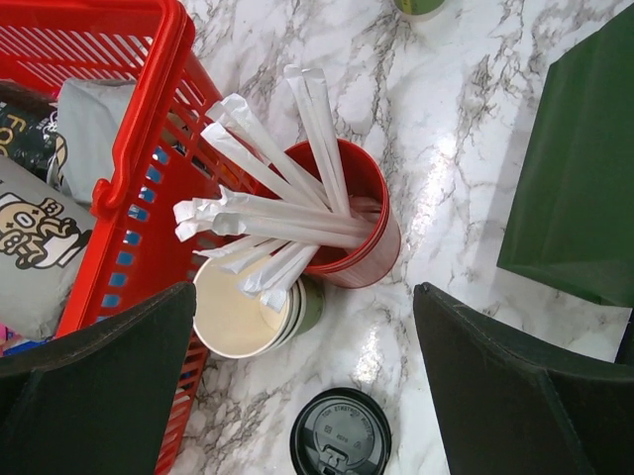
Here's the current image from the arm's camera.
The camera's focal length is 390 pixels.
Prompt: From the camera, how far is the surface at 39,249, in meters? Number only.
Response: 0.268

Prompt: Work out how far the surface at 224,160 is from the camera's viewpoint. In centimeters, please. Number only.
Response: 37.5

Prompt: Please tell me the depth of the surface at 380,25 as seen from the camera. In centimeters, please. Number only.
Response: 48.3

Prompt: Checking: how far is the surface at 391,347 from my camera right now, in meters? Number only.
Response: 0.404

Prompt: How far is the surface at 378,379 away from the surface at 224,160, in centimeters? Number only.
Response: 27.1

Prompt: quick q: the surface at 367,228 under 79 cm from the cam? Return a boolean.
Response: true

